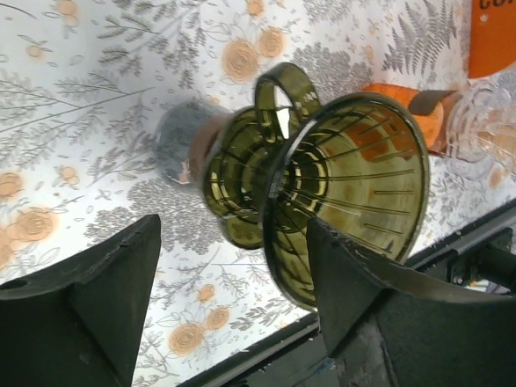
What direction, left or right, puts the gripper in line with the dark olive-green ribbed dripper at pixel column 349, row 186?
Right.

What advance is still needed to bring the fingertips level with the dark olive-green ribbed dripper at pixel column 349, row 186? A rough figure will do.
6cm.

